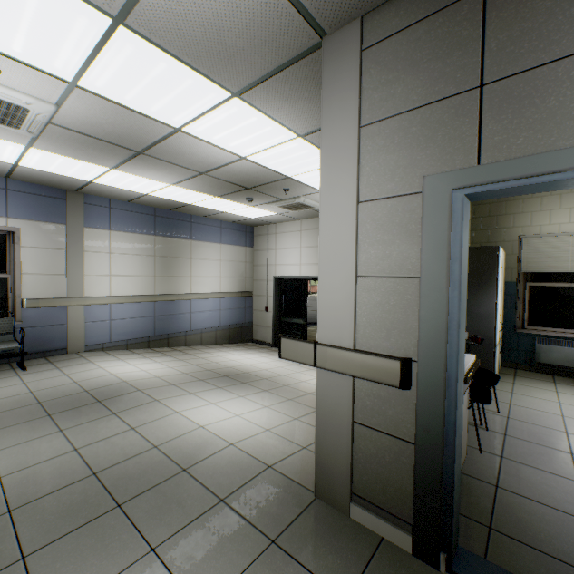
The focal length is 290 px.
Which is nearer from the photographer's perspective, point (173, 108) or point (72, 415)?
point (173, 108)

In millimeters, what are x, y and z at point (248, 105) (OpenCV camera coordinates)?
(-385, -1787, 2853)

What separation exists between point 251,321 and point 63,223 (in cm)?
571

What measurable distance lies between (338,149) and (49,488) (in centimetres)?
326

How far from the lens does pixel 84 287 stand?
6.08m

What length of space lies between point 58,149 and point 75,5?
107 inches

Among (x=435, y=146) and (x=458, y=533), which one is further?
(x=458, y=533)

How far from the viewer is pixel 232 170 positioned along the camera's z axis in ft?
15.1

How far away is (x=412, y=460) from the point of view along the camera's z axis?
1720 millimetres

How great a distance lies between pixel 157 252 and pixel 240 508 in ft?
21.1

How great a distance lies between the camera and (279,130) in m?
3.31

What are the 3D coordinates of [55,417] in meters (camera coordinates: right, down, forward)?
(-2.60, 1.47, 3.26)

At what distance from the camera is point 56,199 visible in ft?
18.6

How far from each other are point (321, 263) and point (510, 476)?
7.80 ft

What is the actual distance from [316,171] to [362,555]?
445 centimetres

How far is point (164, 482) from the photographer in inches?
89.0

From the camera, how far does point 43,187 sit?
552cm

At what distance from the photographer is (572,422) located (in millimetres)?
3349

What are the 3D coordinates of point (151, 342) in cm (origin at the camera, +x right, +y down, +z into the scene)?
(-335, 137, 719)

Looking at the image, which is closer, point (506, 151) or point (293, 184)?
point (506, 151)

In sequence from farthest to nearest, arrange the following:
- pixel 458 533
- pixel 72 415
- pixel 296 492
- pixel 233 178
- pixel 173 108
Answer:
pixel 233 178, pixel 72 415, pixel 173 108, pixel 296 492, pixel 458 533

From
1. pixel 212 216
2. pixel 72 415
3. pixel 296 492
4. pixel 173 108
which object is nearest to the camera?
pixel 296 492

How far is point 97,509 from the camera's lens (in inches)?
78.6
